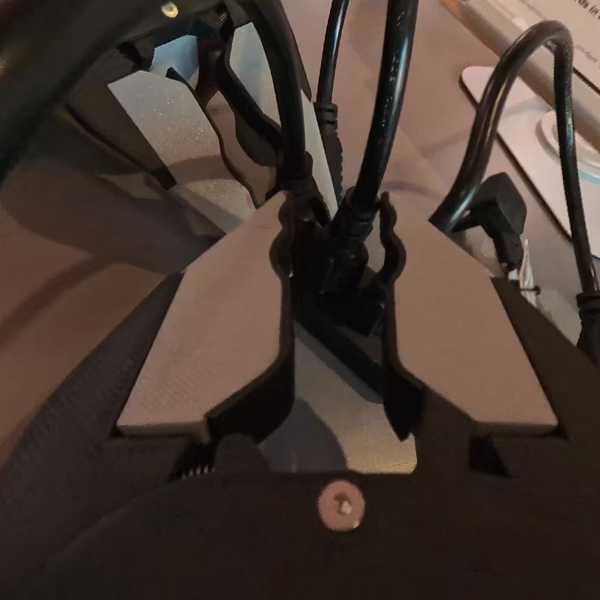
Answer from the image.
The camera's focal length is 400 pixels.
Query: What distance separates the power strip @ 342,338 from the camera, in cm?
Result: 19.5 cm
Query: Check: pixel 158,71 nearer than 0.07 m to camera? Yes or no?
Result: No
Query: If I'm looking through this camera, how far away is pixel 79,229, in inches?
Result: 8.2 in
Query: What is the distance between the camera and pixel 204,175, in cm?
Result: 15.4 cm
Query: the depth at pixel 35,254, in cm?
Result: 20.0 cm
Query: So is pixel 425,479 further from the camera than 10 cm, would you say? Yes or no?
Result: No
